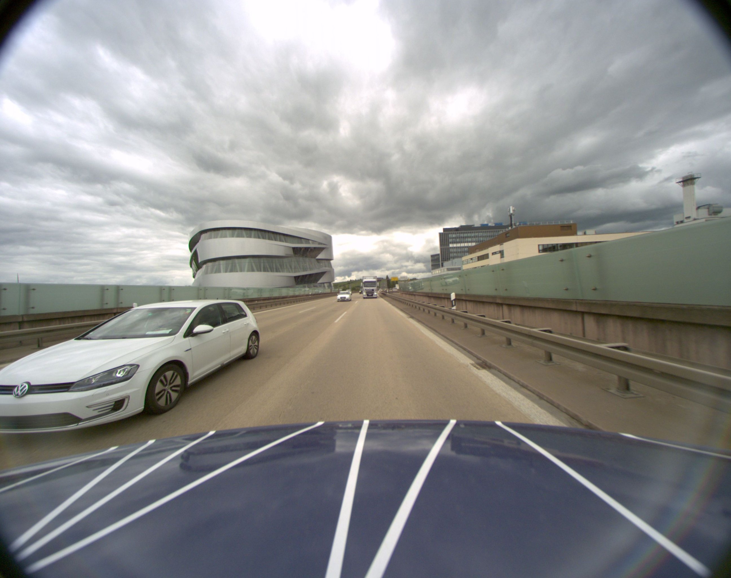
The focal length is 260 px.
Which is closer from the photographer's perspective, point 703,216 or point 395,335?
point 395,335

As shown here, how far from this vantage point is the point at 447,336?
325 inches

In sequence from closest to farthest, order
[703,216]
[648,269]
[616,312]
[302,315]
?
[648,269]
[616,312]
[302,315]
[703,216]

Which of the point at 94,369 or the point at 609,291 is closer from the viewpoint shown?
the point at 94,369

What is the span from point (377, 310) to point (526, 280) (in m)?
13.3

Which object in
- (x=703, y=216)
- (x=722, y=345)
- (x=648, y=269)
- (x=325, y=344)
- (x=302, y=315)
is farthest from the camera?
(x=703, y=216)

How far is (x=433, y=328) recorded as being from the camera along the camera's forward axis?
991cm

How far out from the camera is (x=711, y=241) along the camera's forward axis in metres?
2.99

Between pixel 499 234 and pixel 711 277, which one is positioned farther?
pixel 499 234

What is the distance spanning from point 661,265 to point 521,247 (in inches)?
2884

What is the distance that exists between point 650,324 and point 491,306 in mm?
4831

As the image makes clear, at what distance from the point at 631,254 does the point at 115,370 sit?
7.35 meters

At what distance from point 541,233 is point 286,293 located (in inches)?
2710

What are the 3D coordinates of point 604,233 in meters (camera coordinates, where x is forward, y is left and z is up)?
(67.04, -61.94, 15.19)

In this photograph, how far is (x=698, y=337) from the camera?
310cm

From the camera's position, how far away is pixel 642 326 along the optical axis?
374 centimetres

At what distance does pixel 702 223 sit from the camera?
6858 cm

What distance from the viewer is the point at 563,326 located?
18.0 ft

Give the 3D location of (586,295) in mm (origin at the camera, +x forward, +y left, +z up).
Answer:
(4879, -4168, -69)

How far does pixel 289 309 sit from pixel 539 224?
72065 millimetres

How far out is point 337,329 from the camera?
10.9 m

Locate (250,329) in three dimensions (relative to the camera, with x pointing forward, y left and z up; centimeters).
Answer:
(598, 270, -88)

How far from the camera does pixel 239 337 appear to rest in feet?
17.8
